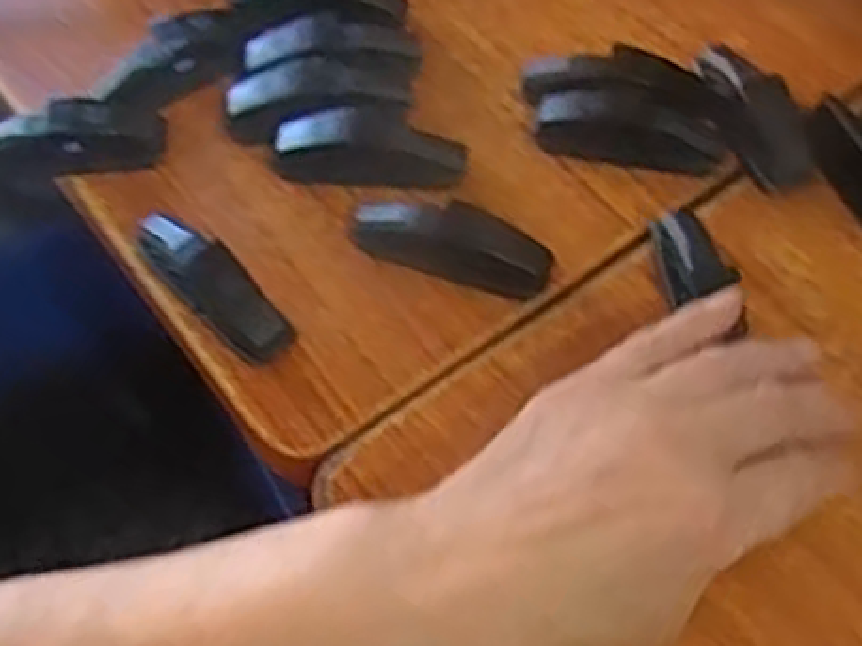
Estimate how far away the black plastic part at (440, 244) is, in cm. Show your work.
Endpoints: (355, 209), (552, 272)
True size: about 7.5 cm
Size in pixels = sqrt((552 - 355)^2 + (272 - 209)^2) = 207 px
Focal length: about 1130 px
Depth = focal length * true size / size in pixels = 1130 * 7.5 / 207 = 40.9 cm
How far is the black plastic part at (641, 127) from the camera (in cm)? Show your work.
Endpoints: (533, 117), (725, 148)
True size: about 7.5 cm
Size in pixels = sqrt((725 - 533)^2 + (148 - 117)^2) = 194 px
Depth = focal length * true size / size in pixels = 1130 * 7.5 / 194 = 43.7 cm
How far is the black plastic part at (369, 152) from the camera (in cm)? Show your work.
Endpoints: (272, 144), (466, 151)
True size: about 7.4 cm
Size in pixels = sqrt((466 - 272)^2 + (151 - 144)^2) = 194 px
Depth = focal length * true size / size in pixels = 1130 * 7.4 / 194 = 43.1 cm
